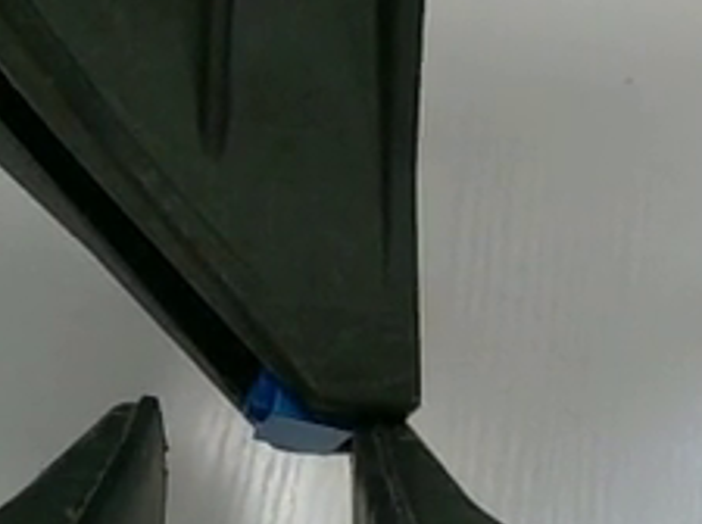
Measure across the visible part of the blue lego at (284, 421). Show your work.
Real size ≈ 1.2 cm
Opposite edges: (246, 394), (330, 454)
Apparent size = sqrt((330 - 246)^2 + (454 - 394)^2) = 103 px
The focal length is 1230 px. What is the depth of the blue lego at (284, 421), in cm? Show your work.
Distance from the camera = focal length * real size / apparent size = 1230 * 1.2 / 103 = 14.3 cm
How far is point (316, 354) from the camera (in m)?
0.13
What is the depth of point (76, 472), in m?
0.12
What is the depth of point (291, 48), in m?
0.14
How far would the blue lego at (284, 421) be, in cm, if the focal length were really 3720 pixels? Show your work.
Distance from the camera = focal length * real size / apparent size = 3720 * 1.2 / 103 = 43.3 cm
